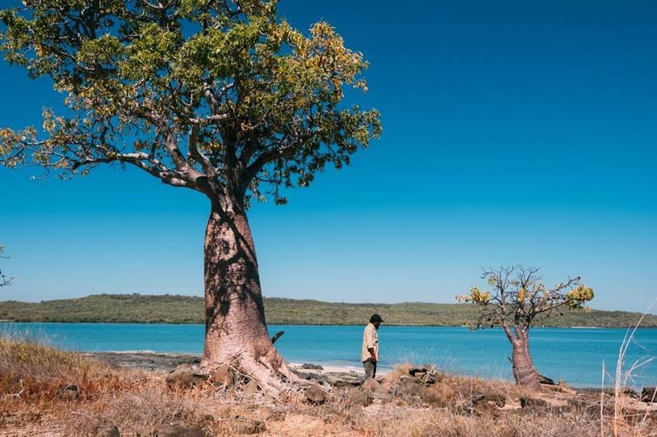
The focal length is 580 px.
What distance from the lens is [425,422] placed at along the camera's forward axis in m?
7.28

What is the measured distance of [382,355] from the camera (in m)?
39.2

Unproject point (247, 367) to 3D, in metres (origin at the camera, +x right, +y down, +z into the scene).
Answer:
(-1.62, 2.97, 11.62)

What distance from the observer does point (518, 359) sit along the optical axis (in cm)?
1459

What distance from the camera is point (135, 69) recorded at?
10766 mm

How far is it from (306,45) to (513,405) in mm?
8474

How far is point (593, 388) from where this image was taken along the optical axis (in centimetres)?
1964

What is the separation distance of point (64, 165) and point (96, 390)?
18.9ft

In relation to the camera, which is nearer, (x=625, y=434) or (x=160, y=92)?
(x=625, y=434)

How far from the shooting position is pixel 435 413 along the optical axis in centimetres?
787

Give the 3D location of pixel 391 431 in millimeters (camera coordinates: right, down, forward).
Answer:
(795, 2709, 7414)

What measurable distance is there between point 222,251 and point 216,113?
2.94 m

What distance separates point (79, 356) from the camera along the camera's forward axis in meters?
11.8

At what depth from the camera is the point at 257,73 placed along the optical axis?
12117mm

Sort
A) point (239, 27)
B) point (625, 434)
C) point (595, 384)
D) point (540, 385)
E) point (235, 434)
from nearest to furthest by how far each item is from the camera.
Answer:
point (625, 434), point (235, 434), point (239, 27), point (540, 385), point (595, 384)

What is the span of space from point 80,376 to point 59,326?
7452 cm

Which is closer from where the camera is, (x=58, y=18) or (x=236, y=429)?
(x=236, y=429)

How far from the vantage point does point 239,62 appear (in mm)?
11273

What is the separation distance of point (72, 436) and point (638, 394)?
50.3 feet

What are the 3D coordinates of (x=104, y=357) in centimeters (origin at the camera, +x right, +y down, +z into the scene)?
(-793, 491, 2064)

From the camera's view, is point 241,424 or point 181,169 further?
point 181,169

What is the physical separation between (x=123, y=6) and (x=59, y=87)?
7.88 feet

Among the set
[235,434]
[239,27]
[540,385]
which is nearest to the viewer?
[235,434]
